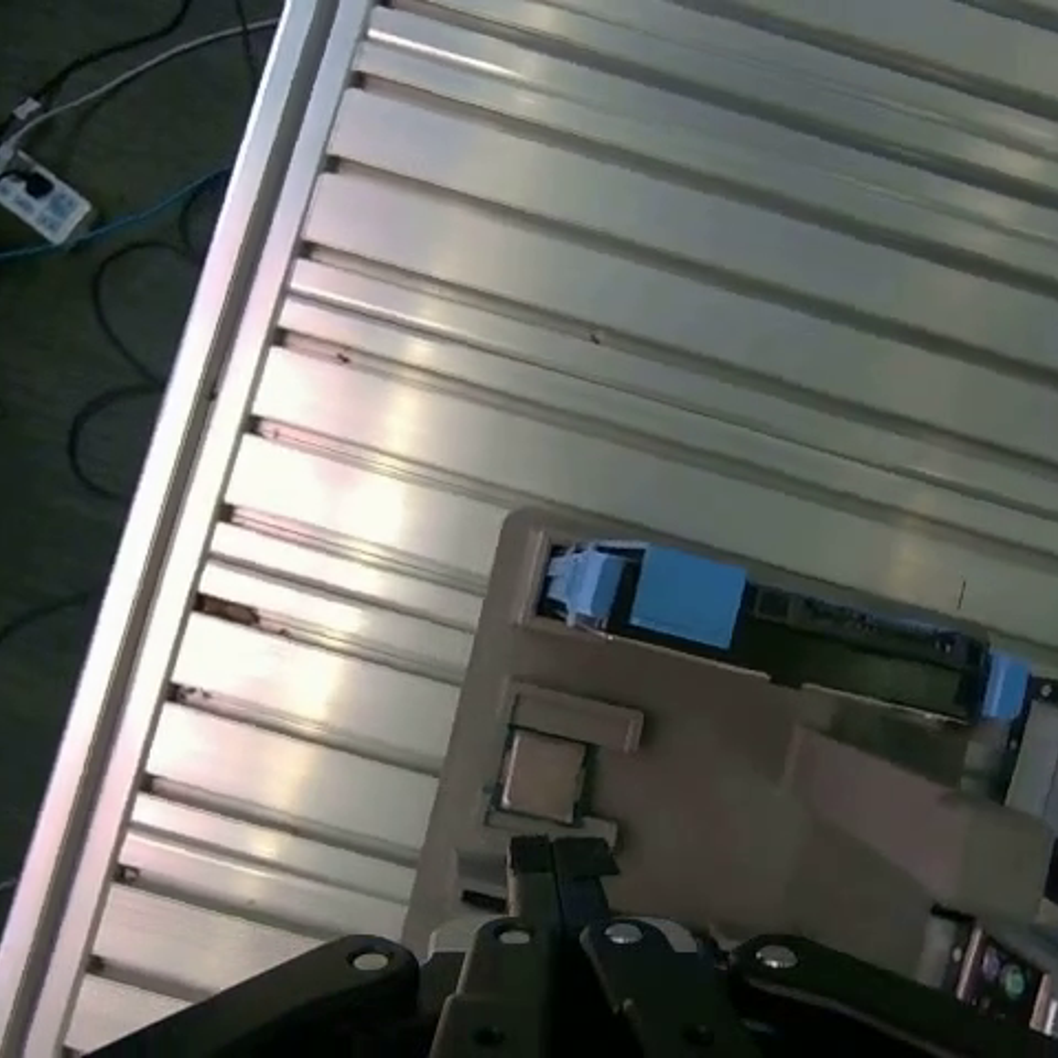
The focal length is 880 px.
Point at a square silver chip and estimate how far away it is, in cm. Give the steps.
Pixel: (541, 772)
Endpoints: (534, 819), (552, 737)
Size in the image = √((552 − 534)² + (819 − 737)²) = 84 px
Real size ≈ 3.3 cm
Depth = focal length × real size / size in the image = 880 × 3.3 / 84 = 34.6 cm
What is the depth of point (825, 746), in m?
0.344
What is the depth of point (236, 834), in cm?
37.0
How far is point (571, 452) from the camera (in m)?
0.379
